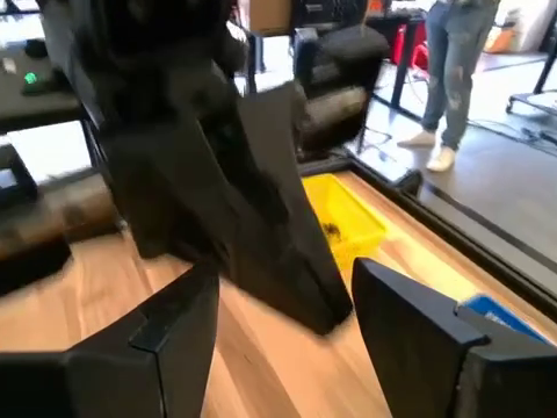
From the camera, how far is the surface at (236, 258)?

4.5 inches.

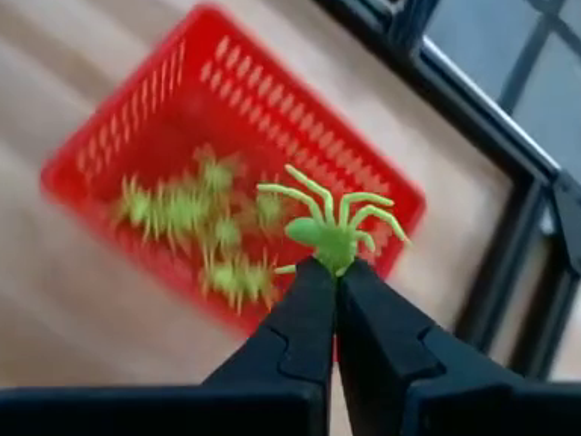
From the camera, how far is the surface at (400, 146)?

13.0 inches.

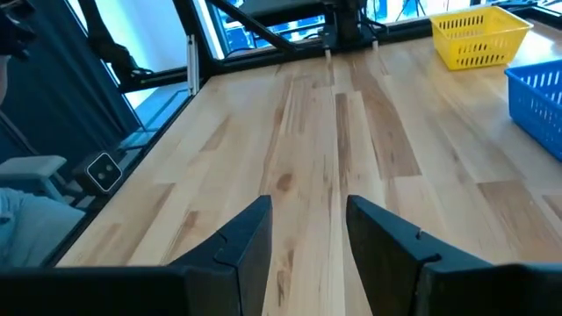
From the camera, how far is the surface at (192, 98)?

25.6 inches.

